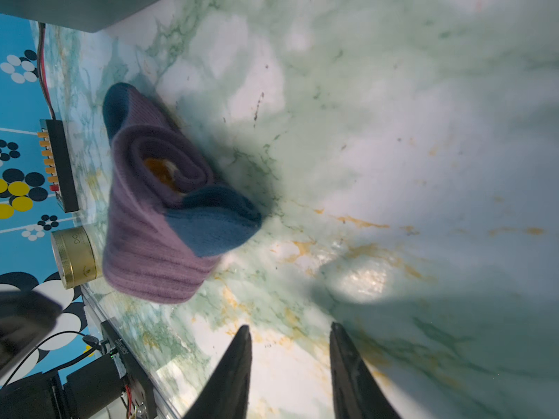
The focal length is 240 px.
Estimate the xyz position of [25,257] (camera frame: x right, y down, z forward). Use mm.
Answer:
(-536, 94, 520)

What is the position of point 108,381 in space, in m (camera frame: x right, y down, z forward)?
(-0.241, 0.227, 0.346)

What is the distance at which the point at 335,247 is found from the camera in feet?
0.306

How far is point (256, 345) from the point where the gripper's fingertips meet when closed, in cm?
5.8

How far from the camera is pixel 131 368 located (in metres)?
0.342

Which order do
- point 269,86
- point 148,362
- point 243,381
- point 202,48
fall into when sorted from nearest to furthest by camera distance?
1. point 243,381
2. point 269,86
3. point 202,48
4. point 148,362

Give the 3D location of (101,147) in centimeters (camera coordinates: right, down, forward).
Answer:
(-20.6, -6.7, 27.8)

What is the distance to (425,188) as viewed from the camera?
69 mm

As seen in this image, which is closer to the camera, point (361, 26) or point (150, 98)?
point (361, 26)

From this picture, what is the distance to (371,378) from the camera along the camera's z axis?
68 mm

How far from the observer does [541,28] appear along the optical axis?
0.048 meters

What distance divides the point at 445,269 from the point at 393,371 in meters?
0.044

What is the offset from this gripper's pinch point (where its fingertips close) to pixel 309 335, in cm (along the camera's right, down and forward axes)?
(1.2, 0.8, 1.7)

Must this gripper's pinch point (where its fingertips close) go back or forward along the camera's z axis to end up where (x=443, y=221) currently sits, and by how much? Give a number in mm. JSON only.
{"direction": "back", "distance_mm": 28}

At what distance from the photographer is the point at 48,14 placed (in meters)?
0.173

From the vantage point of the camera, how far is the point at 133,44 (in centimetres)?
17.6

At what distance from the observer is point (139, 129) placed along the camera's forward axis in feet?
0.393

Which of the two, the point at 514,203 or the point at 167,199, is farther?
the point at 167,199

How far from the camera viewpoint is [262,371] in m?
0.144

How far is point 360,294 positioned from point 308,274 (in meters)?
0.024

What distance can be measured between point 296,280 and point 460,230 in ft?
0.223

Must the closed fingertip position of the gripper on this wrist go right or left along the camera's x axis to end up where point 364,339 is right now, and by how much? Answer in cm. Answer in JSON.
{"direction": "right", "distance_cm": 3.1}

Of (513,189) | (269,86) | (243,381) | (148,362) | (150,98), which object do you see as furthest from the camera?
(148,362)

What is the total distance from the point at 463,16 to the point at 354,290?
0.278ft

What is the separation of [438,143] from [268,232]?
0.256 feet

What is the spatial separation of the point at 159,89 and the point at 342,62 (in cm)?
13.8

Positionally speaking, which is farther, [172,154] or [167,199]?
[172,154]
